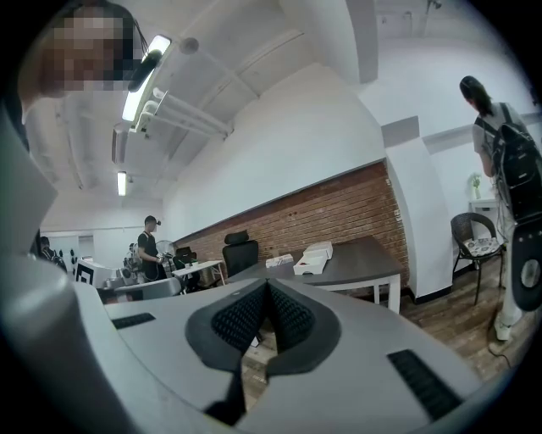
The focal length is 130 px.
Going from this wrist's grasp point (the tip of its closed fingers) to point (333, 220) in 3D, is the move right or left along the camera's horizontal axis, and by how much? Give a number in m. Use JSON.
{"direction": "right", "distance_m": 0.687}

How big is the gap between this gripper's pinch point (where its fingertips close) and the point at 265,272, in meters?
0.984

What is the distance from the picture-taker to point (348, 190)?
1.203 meters

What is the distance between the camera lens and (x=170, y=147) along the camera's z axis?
7.229 feet

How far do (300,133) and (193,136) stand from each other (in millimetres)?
2093

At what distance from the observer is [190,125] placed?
1.631 meters

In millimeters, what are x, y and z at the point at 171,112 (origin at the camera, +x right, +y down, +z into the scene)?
(-1388, -1448, 1238)

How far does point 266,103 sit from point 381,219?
6.945ft

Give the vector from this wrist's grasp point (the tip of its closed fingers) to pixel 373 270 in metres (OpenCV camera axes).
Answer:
(0.512, 0.218, 0.387)

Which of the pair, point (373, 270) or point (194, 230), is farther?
point (194, 230)

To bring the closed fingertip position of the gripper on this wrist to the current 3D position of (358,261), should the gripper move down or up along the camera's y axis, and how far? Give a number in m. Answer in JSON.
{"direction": "down", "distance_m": 0.230}

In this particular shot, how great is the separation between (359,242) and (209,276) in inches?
116.29

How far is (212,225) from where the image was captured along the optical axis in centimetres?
233.1

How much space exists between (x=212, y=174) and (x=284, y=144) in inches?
58.03

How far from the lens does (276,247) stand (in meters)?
1.670

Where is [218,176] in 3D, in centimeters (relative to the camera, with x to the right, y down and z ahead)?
(-90.6, -66.9, 209.6)

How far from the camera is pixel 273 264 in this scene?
1131 millimetres

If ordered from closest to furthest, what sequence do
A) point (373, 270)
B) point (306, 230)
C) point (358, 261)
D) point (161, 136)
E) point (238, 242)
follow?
point (373, 270), point (358, 261), point (306, 230), point (238, 242), point (161, 136)

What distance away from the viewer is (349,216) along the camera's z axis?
120.6cm

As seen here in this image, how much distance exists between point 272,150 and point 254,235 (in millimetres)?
1195

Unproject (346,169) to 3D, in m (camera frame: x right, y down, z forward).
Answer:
(0.737, -0.433, 1.087)

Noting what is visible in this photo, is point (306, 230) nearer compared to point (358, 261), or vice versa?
point (358, 261)

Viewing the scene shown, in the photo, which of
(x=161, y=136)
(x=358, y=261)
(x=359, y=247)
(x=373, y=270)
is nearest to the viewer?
(x=373, y=270)

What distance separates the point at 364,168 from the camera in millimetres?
1101

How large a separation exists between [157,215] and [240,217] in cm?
401.5

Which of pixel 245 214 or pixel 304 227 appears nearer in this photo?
pixel 304 227

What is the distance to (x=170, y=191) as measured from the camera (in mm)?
3517
